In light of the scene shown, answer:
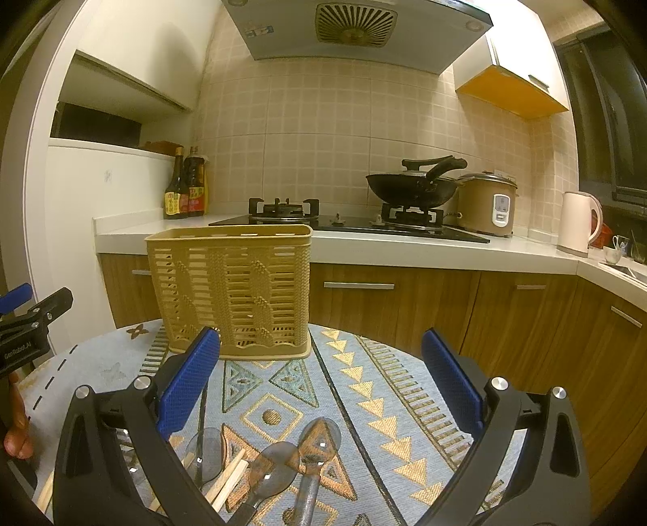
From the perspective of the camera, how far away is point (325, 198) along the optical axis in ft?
3.398

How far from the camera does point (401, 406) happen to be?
0.206m

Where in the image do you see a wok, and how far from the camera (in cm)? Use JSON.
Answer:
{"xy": [413, 190], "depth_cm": 67.7}

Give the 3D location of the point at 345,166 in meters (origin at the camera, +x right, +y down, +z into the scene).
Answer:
(0.102, -0.414, 1.001)

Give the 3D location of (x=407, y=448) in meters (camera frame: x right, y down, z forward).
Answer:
(0.072, 0.155, 0.158)

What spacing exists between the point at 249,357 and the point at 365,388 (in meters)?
0.138

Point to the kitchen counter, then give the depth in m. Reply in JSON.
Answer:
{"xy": [404, 243], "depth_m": 0.473}

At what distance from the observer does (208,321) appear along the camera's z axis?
10.00 inches

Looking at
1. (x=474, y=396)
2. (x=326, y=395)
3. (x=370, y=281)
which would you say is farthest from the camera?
(x=370, y=281)

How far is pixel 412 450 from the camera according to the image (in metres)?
0.155

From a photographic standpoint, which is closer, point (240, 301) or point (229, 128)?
point (240, 301)

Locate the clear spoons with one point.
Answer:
(279, 469)

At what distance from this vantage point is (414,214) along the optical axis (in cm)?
75.2

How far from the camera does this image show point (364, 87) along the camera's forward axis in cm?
90.2

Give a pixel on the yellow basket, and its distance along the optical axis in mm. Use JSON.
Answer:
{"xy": [231, 291], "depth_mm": 245}

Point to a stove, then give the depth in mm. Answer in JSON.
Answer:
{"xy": [283, 211], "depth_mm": 744}

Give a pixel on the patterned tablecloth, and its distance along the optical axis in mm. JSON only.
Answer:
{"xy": [404, 405], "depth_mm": 207}

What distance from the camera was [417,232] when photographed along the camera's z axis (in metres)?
0.585

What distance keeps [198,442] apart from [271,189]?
0.999 metres

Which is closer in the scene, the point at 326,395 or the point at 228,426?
the point at 228,426

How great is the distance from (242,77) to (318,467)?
1.313 metres

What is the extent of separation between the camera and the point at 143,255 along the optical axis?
0.487 m

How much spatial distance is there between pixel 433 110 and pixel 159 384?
1.286 meters
